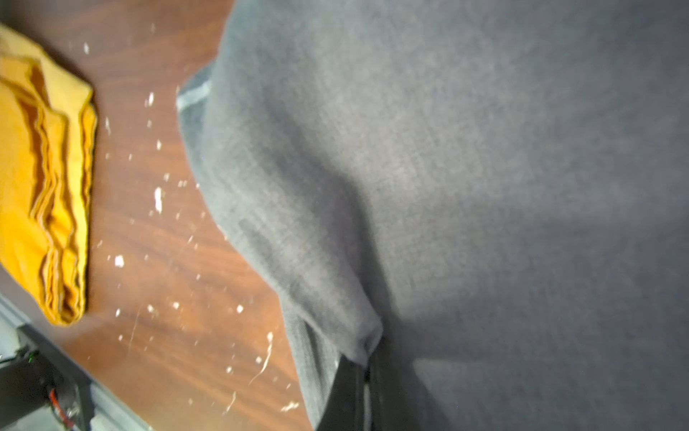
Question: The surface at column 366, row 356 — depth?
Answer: Approximately 0.081 m.

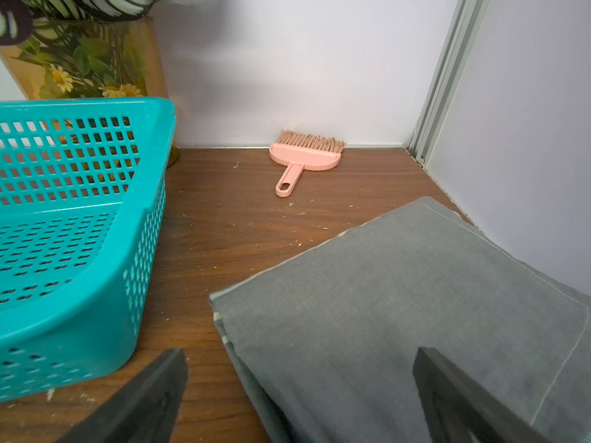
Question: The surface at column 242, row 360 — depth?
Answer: Approximately 0.174 m.

